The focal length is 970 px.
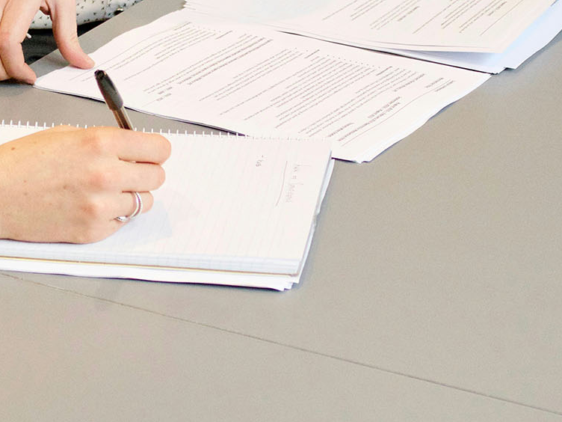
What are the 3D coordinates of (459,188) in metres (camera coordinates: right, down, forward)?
(0.14, -0.02, 0.80)

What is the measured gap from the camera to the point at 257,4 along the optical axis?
3.87 ft

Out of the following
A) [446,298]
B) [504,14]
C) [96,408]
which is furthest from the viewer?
[504,14]

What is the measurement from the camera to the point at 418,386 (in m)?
0.58

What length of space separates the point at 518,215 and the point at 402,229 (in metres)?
0.09

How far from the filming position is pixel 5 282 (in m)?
0.66

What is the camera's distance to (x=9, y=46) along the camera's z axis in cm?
95

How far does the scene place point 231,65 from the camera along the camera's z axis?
1021mm

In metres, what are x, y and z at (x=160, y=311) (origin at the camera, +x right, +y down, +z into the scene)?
(-0.08, 0.07, 0.64)

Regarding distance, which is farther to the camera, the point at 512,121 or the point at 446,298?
the point at 512,121

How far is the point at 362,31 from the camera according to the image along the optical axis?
43.6 inches

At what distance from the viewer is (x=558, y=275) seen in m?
0.69

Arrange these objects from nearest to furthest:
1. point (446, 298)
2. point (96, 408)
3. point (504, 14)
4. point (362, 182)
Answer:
point (96, 408)
point (446, 298)
point (362, 182)
point (504, 14)

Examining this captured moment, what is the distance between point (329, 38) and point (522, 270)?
1.53 ft

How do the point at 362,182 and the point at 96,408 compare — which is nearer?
the point at 96,408

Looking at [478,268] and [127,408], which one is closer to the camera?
[127,408]

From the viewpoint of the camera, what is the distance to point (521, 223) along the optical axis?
29.7 inches

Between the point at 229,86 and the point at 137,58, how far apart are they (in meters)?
0.13

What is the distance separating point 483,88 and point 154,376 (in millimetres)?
546

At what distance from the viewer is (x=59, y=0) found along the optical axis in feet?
3.45

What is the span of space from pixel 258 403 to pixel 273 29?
63cm

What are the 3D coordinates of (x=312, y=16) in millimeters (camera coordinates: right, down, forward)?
(35, -226, 1147)

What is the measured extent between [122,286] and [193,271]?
2.0 inches
